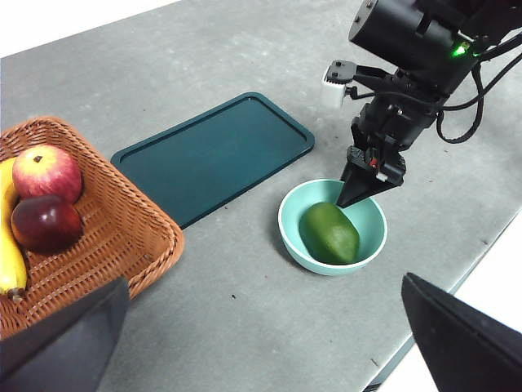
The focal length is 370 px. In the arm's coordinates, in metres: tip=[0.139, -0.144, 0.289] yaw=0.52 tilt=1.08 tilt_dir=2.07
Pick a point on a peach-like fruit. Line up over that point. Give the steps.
Peach-like fruit: pixel (47, 173)
Where the gripper would land: below the picture
Gap right in the picture ~ -0.239 m
Gap up in the picture ~ 0.233 m
Picture right, in the arm's axes = (cos(yaw), sin(yaw)) = (cos(0.52), sin(0.52)) = (0.868, 0.497)
Picture up, in the arm's axes = (-sin(yaw), cos(yaw)) = (-0.497, 0.868)
Move = gap right * picture right + gap up * picture up = -0.239 * (0.868, 0.497) + 0.233 * (-0.497, 0.868) = (-0.323, 0.083) m
Goal = tip + move = (0.139, -0.144) + (-0.323, 0.083) = (-0.184, -0.061) m
Length of the move = sqrt((-0.323)**2 + 0.083**2) = 0.333 m
Lined up before moving (within 0.02 m)? 0.333 >= 0.02, so no
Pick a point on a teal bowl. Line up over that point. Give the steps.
Teal bowl: pixel (286, 224)
Where the gripper would land: below the picture
Gap right in the picture ~ 0.027 m
Gap up in the picture ~ 0.201 m
Picture right, in the arm's axes = (cos(yaw), sin(yaw)) = (cos(0.52), sin(0.52)) = (0.868, 0.497)
Picture up, in the arm's axes = (-sin(yaw), cos(yaw)) = (-0.497, 0.868)
Move = gap right * picture right + gap up * picture up = 0.027 * (0.868, 0.497) + 0.201 * (-0.497, 0.868) = (-0.076, 0.188) m
Goal = tip + move = (0.139, -0.144) + (-0.076, 0.188) = (0.063, 0.044) m
Length of the move = sqrt((-0.076)**2 + 0.188**2) = 0.203 m
Lined up before moving (within 0.02 m)? 0.203 >= 0.02, so no
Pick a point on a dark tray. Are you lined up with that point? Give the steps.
Dark tray: pixel (211, 154)
Where the gripper would land: below the picture
Gap right in the picture ~ -0.075 m
Gap up in the picture ~ 0.337 m
Picture right, in the arm's axes = (cos(yaw), sin(yaw)) = (cos(0.52), sin(0.52)) = (0.868, 0.497)
Picture up, in the arm's axes = (-sin(yaw), cos(yaw)) = (-0.497, 0.868)
Move = gap right * picture right + gap up * picture up = -0.075 * (0.868, 0.497) + 0.337 * (-0.497, 0.868) = (-0.233, 0.255) m
Goal = tip + move = (0.139, -0.144) + (-0.233, 0.255) = (-0.094, 0.111) m
Length of the move = sqrt((-0.233)**2 + 0.255**2) = 0.345 m
Lined up (within 0.02 m)? 0.345 >= 0.02, so no
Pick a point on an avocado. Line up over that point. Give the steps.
Avocado: pixel (330, 233)
Where the gripper would land: below the picture
Gap right in the picture ~ 0.074 m
Gap up in the picture ~ 0.182 m
Picture right, in the arm's axes = (cos(yaw), sin(yaw)) = (cos(0.52), sin(0.52)) = (0.868, 0.497)
Picture up, in the arm's axes = (-sin(yaw), cos(yaw)) = (-0.497, 0.868)
Move = gap right * picture right + gap up * picture up = 0.074 * (0.868, 0.497) + 0.182 * (-0.497, 0.868) = (-0.026, 0.195) m
Goal = tip + move = (0.139, -0.144) + (-0.026, 0.195) = (0.113, 0.051) m
Length of the move = sqrt((-0.026)**2 + 0.195**2) = 0.197 m
Lined up before moving (within 0.02 m)? 0.197 >= 0.02, so no
